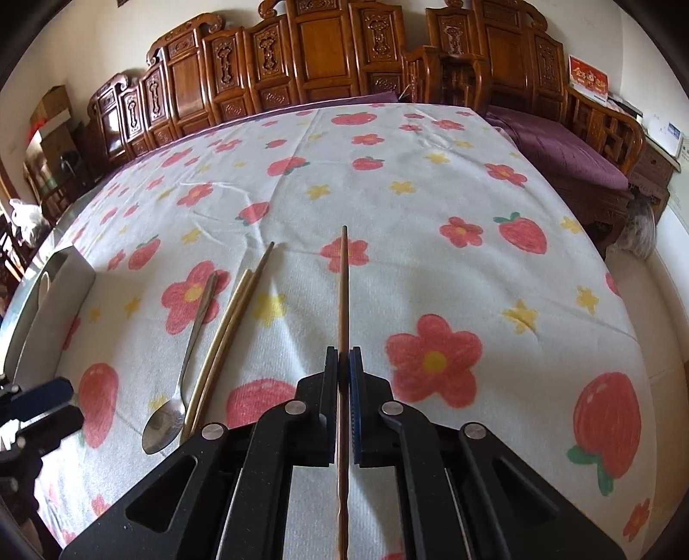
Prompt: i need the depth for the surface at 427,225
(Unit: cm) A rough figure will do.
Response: 20 cm.

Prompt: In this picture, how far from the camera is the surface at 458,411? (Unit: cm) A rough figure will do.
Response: 12 cm.

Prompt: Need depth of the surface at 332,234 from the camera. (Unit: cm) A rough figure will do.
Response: 21 cm.

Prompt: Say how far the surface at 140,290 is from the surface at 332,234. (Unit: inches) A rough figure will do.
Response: 8 in.

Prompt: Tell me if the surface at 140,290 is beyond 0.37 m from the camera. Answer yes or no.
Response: No.

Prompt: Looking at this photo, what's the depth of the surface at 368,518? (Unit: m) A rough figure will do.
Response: 0.09 m.

